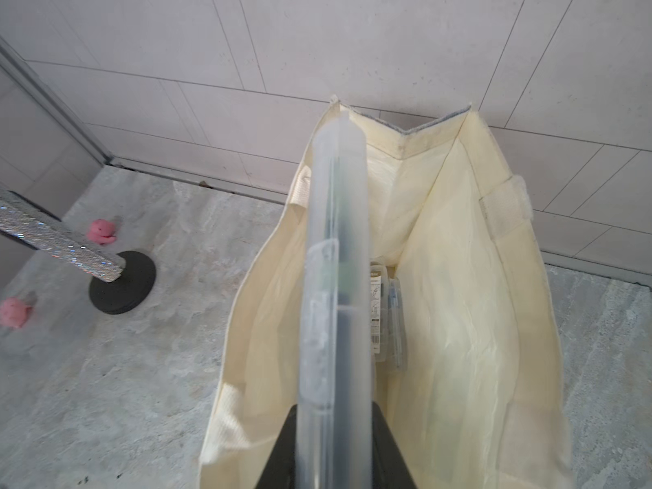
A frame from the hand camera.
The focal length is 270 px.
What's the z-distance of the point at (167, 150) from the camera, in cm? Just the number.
62.1
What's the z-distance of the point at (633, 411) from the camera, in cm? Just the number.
34.3
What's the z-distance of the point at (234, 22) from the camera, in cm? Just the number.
35.6
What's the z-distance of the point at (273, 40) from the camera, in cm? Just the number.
35.7
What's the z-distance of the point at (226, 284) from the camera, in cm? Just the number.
51.0
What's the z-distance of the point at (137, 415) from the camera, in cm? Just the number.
41.8
